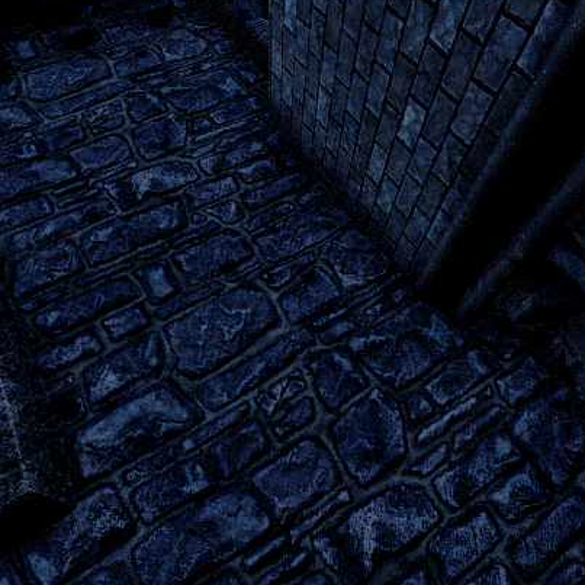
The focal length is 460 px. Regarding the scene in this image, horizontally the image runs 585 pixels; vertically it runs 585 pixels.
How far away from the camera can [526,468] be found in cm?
347

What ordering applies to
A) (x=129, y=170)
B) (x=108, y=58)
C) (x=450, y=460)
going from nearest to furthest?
(x=450, y=460), (x=129, y=170), (x=108, y=58)

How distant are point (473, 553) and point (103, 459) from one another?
2.62m

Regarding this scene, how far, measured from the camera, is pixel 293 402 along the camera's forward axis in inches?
142

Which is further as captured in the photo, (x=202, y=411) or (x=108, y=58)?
(x=108, y=58)

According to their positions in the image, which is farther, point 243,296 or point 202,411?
point 243,296

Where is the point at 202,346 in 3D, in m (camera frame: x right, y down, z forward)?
(-0.72, 0.42, 3.79)

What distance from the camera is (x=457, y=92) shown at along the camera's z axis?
2574 millimetres

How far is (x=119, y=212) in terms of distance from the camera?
434 centimetres

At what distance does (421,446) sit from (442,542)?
0.61 metres

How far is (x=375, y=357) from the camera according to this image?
3.80 meters

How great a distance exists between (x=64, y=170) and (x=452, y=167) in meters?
3.66

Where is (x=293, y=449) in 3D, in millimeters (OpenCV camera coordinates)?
(14, 1129, 3471)

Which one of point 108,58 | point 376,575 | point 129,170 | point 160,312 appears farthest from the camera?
point 108,58

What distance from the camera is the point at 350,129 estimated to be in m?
3.70

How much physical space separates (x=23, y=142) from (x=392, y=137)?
3731mm

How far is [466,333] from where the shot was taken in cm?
393

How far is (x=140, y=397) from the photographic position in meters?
3.59

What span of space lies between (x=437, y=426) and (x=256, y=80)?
13.6 ft

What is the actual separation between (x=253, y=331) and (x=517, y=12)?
2785 mm

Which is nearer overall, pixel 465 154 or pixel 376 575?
pixel 465 154

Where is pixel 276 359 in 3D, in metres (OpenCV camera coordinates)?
(-0.12, 0.52, 3.77)

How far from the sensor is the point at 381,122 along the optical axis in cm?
332
